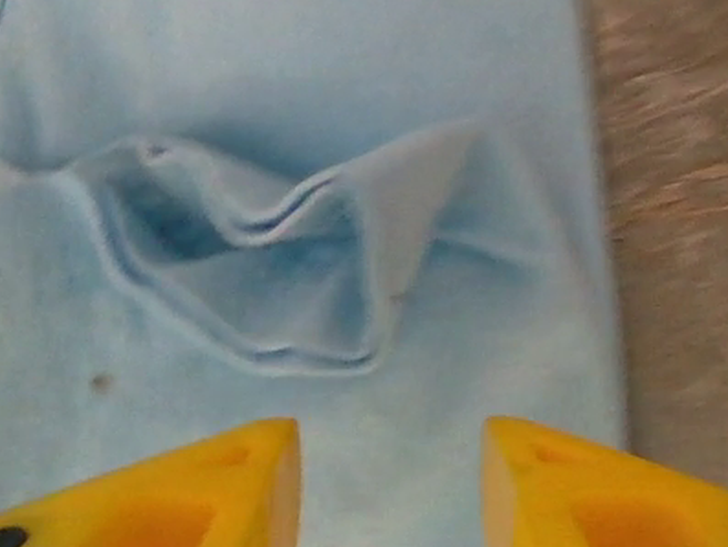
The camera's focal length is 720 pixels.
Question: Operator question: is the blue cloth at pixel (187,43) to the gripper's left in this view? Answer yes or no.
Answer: Yes

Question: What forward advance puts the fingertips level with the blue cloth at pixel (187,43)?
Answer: Approx. 8.1 cm

